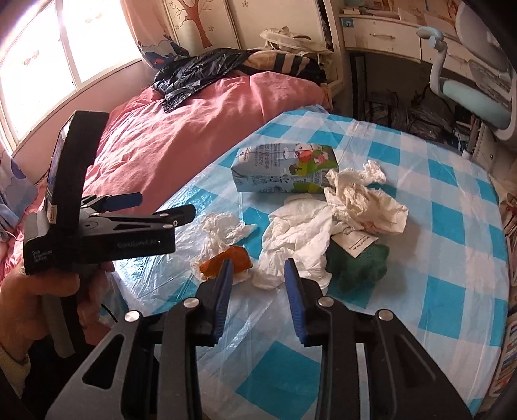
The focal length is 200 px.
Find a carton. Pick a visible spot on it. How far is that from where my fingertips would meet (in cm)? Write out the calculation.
Where the fingertips would meet: pixel (260, 272), depth ≈ 12.9 cm
Carton: pixel (284, 168), depth ≈ 22.0 cm
Ahead = object depth - fingertip depth = 22.0 - 12.9 = 9.1 cm
Right of the fingertips ≈ 2.9 cm
Down from the fingertips ≈ -9.2 cm
Distance = √(ahead² + right² + down²) = √(9.1² + 2.9² + (-9.2)²) = 13.3 cm
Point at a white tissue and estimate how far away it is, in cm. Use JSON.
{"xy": [291, 246], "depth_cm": 17.2}
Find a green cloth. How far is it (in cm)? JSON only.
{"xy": [359, 265], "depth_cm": 14.0}
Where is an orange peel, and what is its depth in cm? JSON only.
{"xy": [240, 258], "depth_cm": 16.8}
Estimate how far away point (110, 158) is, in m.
0.399
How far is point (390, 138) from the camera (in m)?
0.288
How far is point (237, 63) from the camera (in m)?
0.552
